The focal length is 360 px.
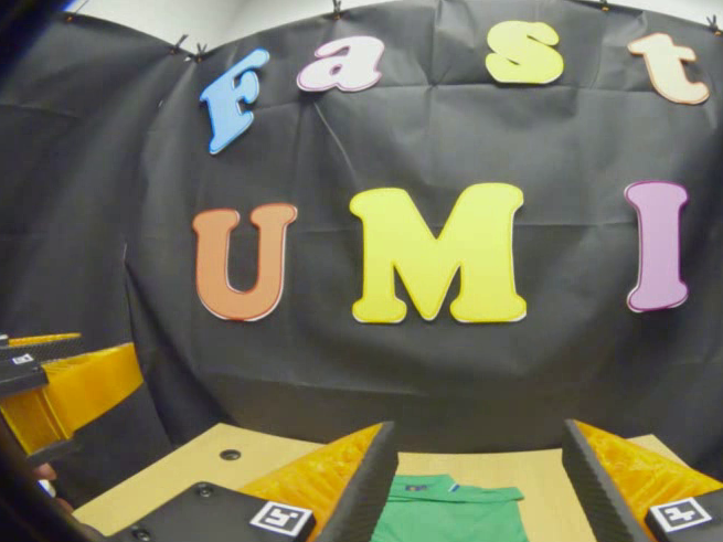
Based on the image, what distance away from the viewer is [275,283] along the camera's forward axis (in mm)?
772

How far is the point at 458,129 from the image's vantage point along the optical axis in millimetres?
681

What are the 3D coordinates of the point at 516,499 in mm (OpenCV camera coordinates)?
(233, 468, 461)

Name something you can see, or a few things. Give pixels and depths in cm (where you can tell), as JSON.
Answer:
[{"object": "bare stretch", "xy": [209, 471]}, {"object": "shirt", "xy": [452, 538], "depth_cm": 38.5}]

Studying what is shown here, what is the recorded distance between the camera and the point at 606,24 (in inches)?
22.70

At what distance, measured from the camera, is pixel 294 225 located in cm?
77.2

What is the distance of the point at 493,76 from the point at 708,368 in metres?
0.94

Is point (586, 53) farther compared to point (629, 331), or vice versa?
point (586, 53)

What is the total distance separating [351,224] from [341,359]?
0.32 metres

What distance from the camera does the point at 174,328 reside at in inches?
32.61

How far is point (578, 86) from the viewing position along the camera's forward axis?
60.6 cm

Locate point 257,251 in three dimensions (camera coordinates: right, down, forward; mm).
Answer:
(-241, -50, 786)

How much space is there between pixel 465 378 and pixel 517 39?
0.94 m

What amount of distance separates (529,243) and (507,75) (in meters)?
0.47

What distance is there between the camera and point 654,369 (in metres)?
0.53

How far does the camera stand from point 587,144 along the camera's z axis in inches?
23.37
